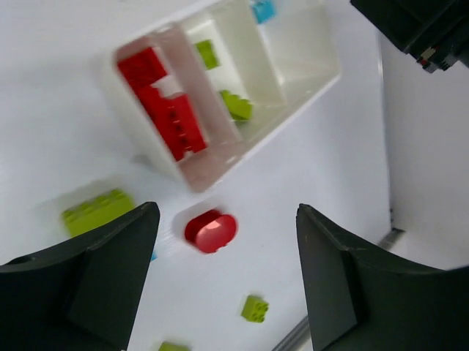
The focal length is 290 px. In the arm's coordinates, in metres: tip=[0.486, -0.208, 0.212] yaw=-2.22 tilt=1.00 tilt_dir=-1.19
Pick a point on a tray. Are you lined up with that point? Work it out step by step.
Tray: pixel (300, 44)
Where the gripper would land if it went straight down: (114, 182)
Error right in the image: about 0.226 m
Error up in the image: about 0.179 m
Image right, in the arm's axes = (cos(yaw), sin(yaw)) = (cos(-2.22), sin(-2.22)) = (-0.605, -0.797)
Image up, in the arm's axes = (-sin(yaw), cos(yaw)) = (0.797, -0.605)
Move = error right * image right + error up * image up = 0.226 * (-0.605, -0.797) + 0.179 * (0.797, -0.605) = (0.006, -0.288) m
New position = tip + move = (0.486, -0.208) + (0.006, -0.288) = (0.492, -0.496) m
Distance to move = sqrt(0.006^2 + (-0.288)^2) = 0.288 m
Lined up (within 0.02 m)? 0.288 >= 0.02, so no
